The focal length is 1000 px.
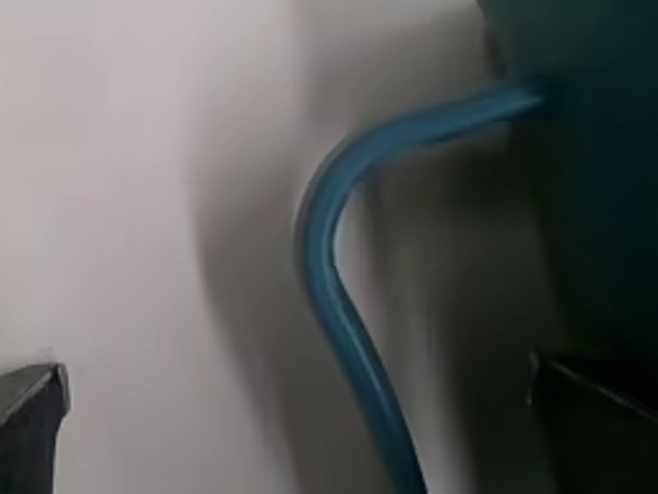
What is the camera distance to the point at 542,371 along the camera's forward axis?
95mm

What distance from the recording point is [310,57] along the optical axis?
0.368ft

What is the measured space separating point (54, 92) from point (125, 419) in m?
0.034

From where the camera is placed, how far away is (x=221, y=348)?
0.106 metres

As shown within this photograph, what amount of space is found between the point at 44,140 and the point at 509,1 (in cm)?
4.7

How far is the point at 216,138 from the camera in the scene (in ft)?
0.353

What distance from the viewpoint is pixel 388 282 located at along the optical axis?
10.9 cm

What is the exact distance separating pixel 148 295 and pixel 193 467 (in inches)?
0.74

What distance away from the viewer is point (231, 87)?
109 mm

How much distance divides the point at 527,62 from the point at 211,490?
0.176 feet

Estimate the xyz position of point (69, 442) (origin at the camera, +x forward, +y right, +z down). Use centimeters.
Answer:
(9.9, -2.6, 2.0)

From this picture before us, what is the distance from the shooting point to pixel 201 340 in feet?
0.346

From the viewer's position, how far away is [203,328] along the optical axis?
4.16 inches

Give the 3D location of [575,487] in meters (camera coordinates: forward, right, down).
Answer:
(0.091, 0.022, 0.022)

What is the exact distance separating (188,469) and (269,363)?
14mm

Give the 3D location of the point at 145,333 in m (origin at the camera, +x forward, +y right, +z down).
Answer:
(0.103, -0.019, 0.009)

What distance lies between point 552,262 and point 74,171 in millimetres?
48

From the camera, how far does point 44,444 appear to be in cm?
8.7
